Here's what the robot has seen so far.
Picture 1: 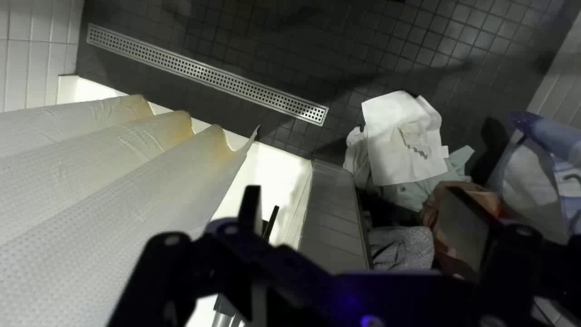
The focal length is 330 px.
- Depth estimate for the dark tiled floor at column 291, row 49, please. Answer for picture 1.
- 110.0 cm
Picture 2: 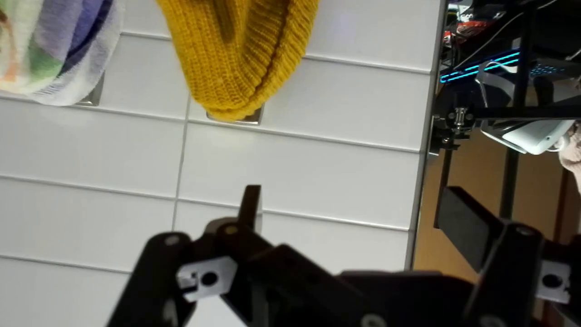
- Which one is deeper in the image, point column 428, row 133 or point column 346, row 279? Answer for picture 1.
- Point column 428, row 133
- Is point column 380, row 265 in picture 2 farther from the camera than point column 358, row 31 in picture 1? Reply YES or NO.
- NO
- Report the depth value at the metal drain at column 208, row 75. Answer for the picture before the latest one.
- 115.7 cm
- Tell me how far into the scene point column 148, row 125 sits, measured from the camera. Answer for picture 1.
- 97.8 cm
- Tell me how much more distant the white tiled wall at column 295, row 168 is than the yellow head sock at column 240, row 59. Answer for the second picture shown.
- 9.9 cm
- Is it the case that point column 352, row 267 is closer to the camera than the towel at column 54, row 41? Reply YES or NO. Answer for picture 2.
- NO
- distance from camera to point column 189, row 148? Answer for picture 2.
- 31.3 cm
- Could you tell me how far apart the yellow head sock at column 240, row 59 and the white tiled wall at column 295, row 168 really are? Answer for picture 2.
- 12.8 cm
